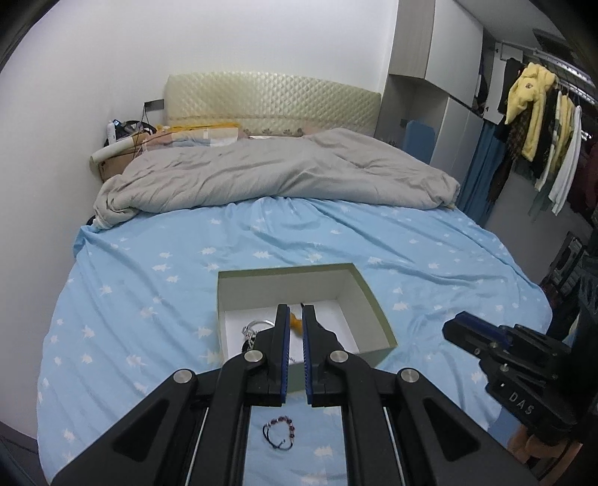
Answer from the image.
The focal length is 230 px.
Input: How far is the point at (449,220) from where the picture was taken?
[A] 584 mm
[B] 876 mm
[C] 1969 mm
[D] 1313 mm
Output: B
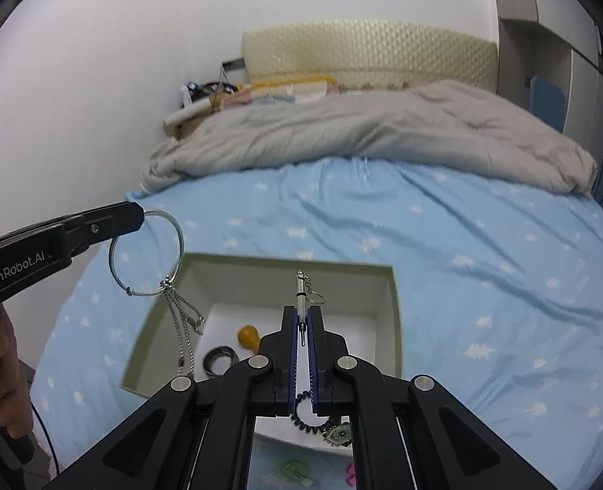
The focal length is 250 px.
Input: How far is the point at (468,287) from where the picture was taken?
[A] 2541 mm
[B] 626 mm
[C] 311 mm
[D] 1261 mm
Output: C
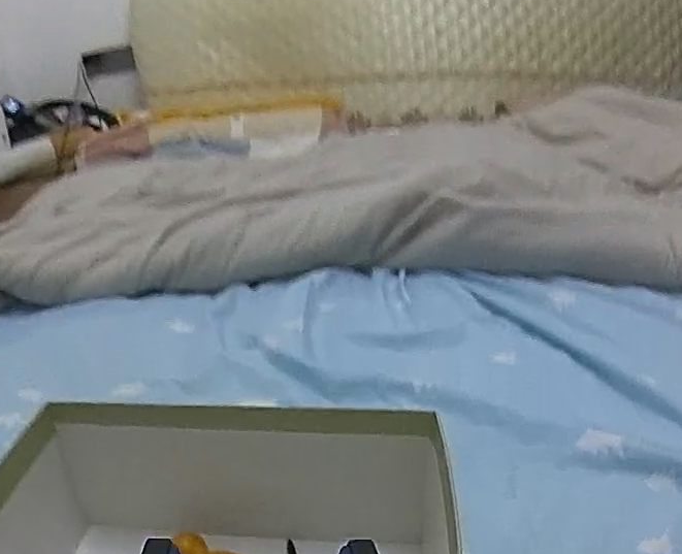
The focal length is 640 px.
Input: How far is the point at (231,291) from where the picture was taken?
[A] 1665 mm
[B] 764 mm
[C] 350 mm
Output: B
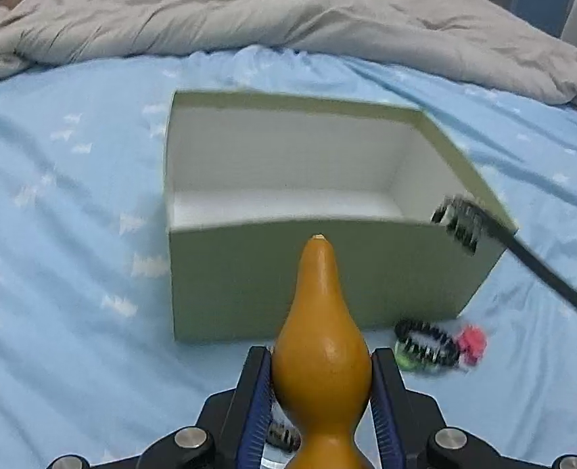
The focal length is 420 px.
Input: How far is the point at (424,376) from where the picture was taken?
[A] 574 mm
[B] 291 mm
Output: B
